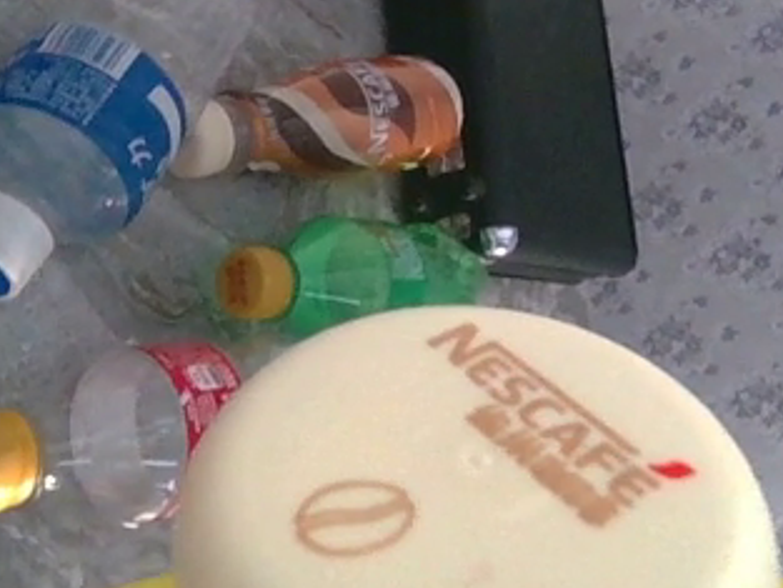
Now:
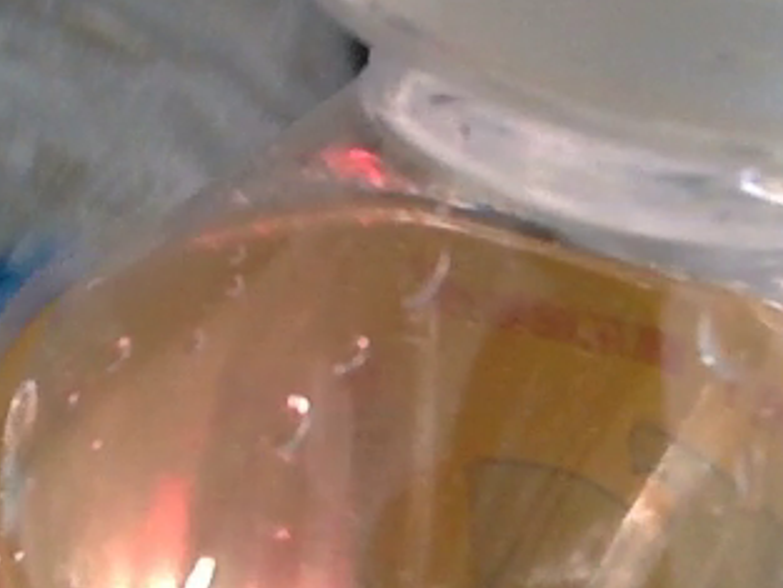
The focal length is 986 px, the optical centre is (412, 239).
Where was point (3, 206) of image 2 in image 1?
out of view
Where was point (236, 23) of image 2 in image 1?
out of view
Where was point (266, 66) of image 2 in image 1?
out of view
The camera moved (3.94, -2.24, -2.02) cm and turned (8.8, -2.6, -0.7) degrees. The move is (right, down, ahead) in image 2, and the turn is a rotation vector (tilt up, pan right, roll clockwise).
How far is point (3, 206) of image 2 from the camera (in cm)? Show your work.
Match in image 1: out of view, so can't triangulate
Depth: about 40.8 cm
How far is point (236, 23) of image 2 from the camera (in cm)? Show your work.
Match in image 1: out of view, so can't triangulate
Depth: about 56.4 cm
